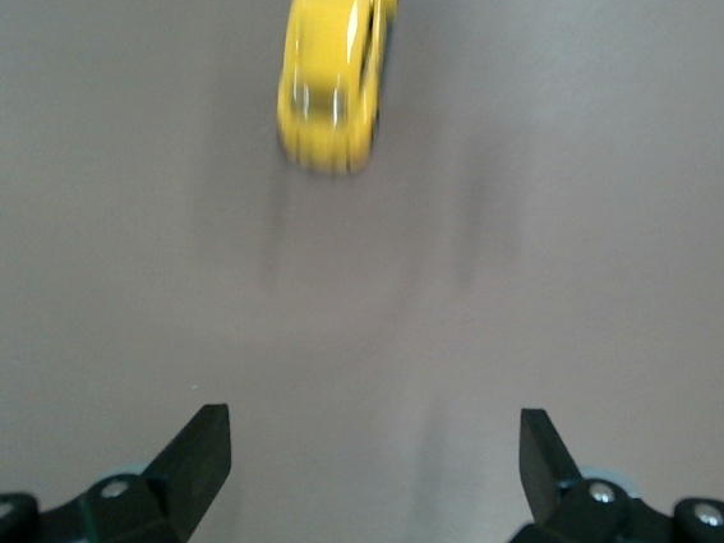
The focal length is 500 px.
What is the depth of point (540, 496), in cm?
12.3
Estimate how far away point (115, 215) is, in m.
0.247
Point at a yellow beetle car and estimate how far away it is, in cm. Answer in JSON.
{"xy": [345, 0], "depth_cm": 19.3}
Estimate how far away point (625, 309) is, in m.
0.234
